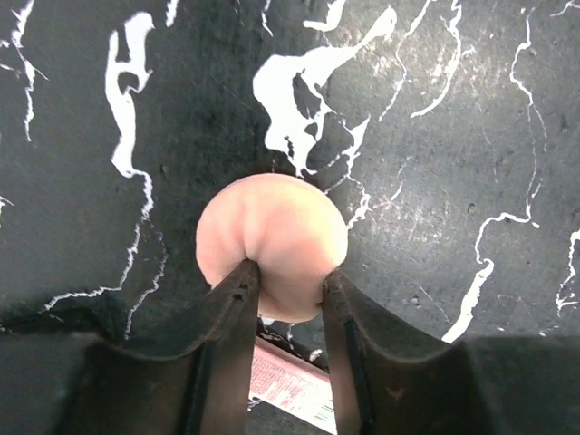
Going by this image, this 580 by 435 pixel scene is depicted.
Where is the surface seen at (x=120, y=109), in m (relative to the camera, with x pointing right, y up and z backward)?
(-0.055, 0.035, -0.128)

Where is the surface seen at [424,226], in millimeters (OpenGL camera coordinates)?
(51, -3, -146)

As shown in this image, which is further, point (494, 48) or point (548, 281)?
point (548, 281)

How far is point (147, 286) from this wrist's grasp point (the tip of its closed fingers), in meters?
0.056

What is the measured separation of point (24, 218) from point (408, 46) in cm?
14.5

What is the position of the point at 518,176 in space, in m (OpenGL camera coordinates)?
(0.082, 0.015, -0.139)

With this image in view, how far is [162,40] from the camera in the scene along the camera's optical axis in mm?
120

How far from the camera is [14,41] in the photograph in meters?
0.119

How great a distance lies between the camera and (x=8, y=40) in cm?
11.9

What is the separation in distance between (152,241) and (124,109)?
48 mm

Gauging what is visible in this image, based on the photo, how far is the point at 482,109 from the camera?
0.130m

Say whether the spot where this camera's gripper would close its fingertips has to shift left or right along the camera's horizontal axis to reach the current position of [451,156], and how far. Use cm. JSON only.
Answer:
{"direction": "right", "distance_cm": 5.7}

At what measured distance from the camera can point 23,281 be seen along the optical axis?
15.2 cm

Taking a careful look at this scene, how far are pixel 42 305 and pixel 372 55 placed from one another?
0.156 metres

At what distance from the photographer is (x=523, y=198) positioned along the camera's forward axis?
5.60 inches

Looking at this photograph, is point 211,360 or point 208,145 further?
point 208,145

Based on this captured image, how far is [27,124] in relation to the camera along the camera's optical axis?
0.129 metres

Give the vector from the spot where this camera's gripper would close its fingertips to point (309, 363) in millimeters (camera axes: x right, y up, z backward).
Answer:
(9, -45, -21)

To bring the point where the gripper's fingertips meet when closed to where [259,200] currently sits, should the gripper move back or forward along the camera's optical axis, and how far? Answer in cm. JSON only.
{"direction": "back", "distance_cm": 2.1}

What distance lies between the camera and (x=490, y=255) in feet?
0.497

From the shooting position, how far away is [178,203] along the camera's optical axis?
5.54 inches

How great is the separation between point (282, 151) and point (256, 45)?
0.034 meters

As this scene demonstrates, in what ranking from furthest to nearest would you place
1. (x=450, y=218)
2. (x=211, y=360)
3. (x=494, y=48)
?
(x=450, y=218) > (x=494, y=48) > (x=211, y=360)

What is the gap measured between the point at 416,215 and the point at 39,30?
13.7 cm

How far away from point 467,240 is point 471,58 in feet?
0.214

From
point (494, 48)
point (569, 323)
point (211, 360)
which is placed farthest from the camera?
point (569, 323)

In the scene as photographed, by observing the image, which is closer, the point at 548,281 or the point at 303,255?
the point at 303,255
